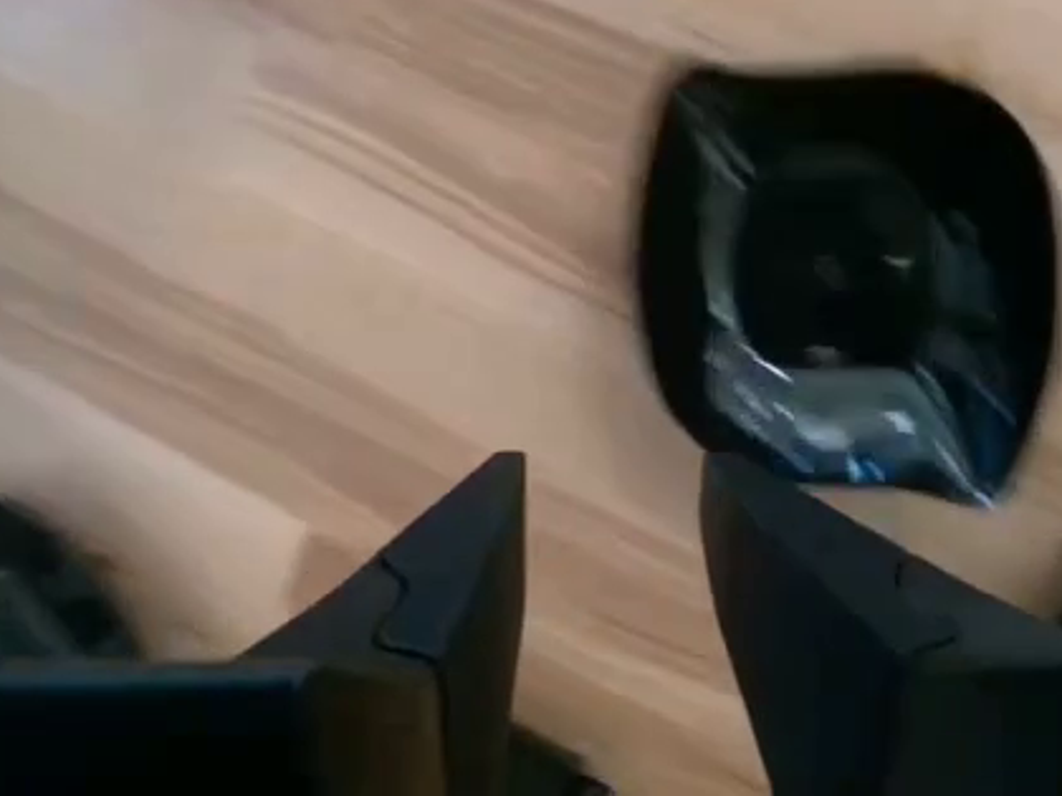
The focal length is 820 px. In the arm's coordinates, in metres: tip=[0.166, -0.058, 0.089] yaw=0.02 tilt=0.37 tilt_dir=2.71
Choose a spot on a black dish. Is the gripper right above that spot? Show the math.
Black dish: at (848, 279)
Spot straight below the gripper: (713, 353)
Offset right in the picture ≈ 0.028 m
Offset up in the picture ≈ 0.017 m
Picture right, in the arm's axes = (cos(yaw), sin(yaw)) = (cos(0.02), sin(0.02)) = (1.000, 0.020)
Picture up, in the arm's axes = (-sin(yaw), cos(yaw)) = (-0.020, 1.000)
Move = offset right * picture right + offset up * picture up = 0.028 * (1.000, 0.020) + 0.017 * (-0.020, 1.000) = (0.028, 0.018) m
New position = tip + move = (0.166, -0.058) + (0.028, 0.018) = (0.194, -0.040) m
Length of the move = sqrt(0.028^2 + 0.018^2) = 0.033 m
Lined up (within 0.02 m)? 0.033 >= 0.02, so no
